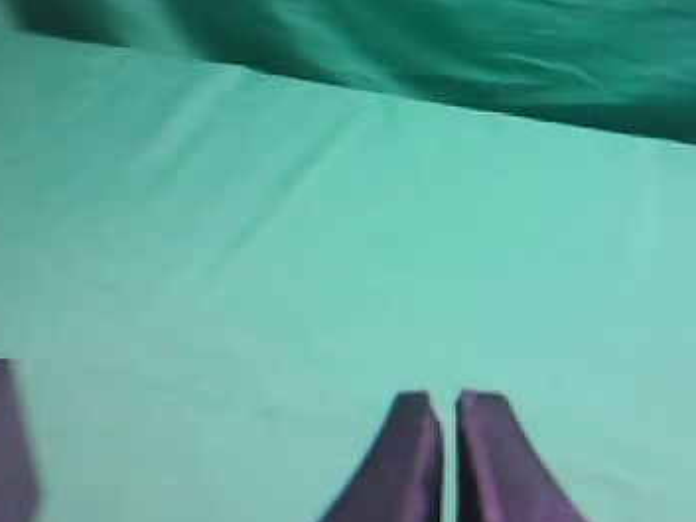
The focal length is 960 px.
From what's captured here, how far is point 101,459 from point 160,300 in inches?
4.79

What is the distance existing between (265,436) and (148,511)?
63mm

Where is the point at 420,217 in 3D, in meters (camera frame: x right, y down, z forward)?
(0.048, -0.029, 0.641)

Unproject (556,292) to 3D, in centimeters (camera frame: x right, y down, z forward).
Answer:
(12.4, 1.9, 57.1)

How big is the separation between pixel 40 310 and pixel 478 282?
0.821ft

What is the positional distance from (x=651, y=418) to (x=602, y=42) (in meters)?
0.361

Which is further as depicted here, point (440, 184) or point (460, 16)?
point (460, 16)

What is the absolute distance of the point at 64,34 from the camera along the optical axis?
0.925 meters

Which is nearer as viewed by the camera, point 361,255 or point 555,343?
point 555,343

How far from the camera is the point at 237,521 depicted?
0.444 metres

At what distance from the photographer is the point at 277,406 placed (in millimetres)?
501

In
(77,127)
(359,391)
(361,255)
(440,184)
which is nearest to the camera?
(359,391)

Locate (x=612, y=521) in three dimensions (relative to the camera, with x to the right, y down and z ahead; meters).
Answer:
(0.118, 0.116, 0.433)

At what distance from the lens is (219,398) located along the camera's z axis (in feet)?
1.667

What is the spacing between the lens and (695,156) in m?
0.698

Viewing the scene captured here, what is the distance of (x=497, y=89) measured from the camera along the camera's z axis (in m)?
0.799

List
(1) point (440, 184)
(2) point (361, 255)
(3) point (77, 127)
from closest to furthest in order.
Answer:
(2) point (361, 255)
(1) point (440, 184)
(3) point (77, 127)

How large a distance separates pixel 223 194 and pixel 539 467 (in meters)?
0.590

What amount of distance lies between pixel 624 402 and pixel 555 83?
0.357 meters

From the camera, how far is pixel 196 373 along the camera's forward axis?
524 millimetres

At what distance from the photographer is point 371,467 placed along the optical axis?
0.320 feet

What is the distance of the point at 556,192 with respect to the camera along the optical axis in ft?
2.181

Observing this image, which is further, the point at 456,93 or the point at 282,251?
the point at 456,93
